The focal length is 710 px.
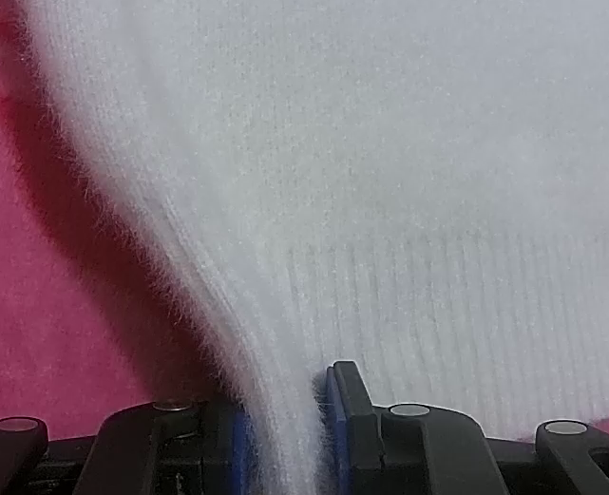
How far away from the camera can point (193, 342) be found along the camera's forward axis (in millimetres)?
156

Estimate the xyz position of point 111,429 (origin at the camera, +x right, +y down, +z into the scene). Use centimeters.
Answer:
(-2.7, 2.6, 9.5)

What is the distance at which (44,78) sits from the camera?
0.431ft

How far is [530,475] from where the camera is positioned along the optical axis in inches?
3.60

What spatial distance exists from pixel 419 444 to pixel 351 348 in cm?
6.7

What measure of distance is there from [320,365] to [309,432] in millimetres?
33

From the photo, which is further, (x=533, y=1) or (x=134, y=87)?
(x=533, y=1)

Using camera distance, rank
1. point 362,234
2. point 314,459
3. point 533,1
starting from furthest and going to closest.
1. point 533,1
2. point 362,234
3. point 314,459

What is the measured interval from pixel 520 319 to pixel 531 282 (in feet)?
0.040

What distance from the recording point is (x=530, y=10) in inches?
8.81

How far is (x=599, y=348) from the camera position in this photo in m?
0.210

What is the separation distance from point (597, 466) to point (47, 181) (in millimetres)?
119

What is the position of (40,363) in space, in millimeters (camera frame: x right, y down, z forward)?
(-54, 24, 138)

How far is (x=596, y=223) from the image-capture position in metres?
0.219

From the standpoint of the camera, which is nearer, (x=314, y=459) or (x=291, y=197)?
(x=314, y=459)

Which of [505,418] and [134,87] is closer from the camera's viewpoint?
[134,87]

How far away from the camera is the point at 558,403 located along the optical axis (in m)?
0.197

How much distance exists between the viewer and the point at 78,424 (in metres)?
0.140

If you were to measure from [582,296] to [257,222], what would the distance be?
0.111 meters

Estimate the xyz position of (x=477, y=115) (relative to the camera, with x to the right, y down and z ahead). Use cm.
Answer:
(5.0, -3.8, 20.0)

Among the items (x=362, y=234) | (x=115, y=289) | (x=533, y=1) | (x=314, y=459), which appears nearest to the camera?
(x=314, y=459)

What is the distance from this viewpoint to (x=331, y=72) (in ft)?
0.577

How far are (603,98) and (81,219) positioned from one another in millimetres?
183
